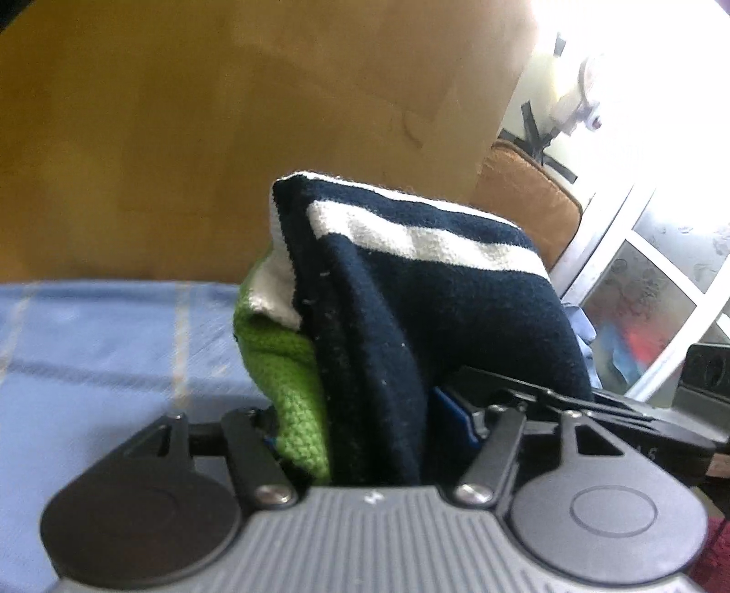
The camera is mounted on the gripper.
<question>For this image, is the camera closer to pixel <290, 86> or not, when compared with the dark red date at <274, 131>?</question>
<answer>not in this picture</answer>
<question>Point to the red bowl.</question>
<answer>no red bowl visible</answer>
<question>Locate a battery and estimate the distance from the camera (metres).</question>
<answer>not found</answer>
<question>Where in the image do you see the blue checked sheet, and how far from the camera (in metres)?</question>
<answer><91, 346>, 0.187 meters</answer>
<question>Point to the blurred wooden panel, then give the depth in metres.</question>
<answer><227, 136>, 0.231 meters</answer>
